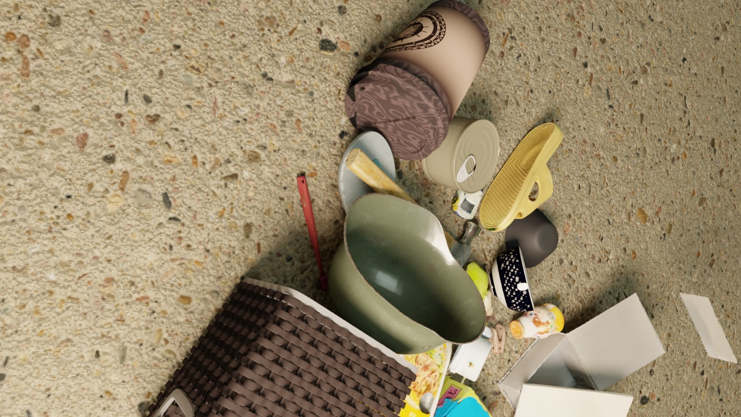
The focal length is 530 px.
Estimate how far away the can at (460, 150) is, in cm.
91.9
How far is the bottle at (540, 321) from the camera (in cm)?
104.1
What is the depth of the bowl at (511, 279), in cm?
99.1
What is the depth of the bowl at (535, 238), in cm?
104.8
